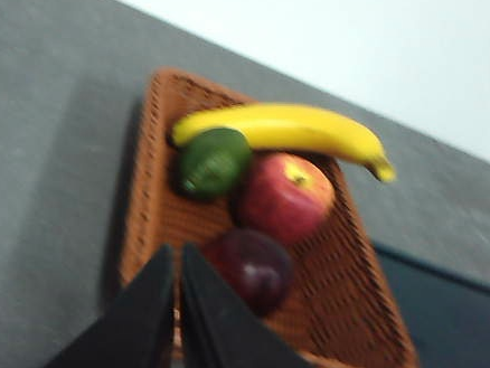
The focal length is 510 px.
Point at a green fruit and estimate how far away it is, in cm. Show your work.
Pixel: (215, 159)
Opposite edges: (214, 129), (214, 197)
Span in the image = 197 − 129 = 68 px
True span ≈ 5.7 cm
Distance = focal length × true span ÷ span in the image = 510 × 5.7 ÷ 68 = 42.8 cm
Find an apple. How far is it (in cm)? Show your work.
Pixel: (286, 197)
Opposite edges: (246, 179), (326, 217)
Span in the image = √((326 − 246)² + (217 − 179)²) = 89 px
True span ≈ 6.7 cm
Distance = focal length × true span ÷ span in the image = 510 × 6.7 ÷ 89 = 38.4 cm
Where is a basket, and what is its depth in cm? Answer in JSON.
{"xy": [339, 318], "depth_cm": 36.6}
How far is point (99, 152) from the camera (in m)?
0.440
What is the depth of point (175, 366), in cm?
31.1
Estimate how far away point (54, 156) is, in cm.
41.1
